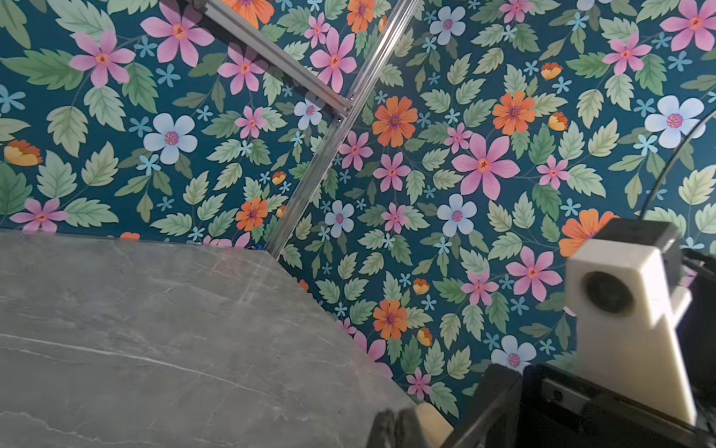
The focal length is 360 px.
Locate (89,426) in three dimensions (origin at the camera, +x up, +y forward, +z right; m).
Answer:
(-0.181, 0.375, -0.253)

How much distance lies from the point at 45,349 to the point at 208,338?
183 mm

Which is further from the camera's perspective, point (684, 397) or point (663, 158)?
point (663, 158)

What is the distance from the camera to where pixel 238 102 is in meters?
0.727

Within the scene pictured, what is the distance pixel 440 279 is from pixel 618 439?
0.635 m

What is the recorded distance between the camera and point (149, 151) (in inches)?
26.00

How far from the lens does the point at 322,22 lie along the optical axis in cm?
75.7

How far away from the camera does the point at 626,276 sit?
0.133 metres

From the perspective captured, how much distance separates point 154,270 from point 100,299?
11.9 cm

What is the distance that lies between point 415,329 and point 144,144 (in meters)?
0.610

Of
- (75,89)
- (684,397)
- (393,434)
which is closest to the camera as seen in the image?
(393,434)

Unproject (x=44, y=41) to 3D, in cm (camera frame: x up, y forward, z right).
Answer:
(21.4, 50.1, -38.7)

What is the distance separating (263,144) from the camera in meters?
0.819

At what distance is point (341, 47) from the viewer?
82.6 cm

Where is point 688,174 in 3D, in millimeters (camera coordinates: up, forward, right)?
(80, 558, 572)

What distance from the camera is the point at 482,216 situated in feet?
2.439

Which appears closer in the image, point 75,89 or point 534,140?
point 75,89

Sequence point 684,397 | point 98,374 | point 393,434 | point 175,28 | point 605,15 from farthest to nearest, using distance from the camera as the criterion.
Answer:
point 605,15 > point 175,28 > point 98,374 > point 684,397 > point 393,434

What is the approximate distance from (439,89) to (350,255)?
42.7 centimetres

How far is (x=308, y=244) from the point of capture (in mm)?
968

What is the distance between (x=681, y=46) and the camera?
581 mm

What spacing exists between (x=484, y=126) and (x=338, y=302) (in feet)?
1.693

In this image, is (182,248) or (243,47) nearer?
(243,47)
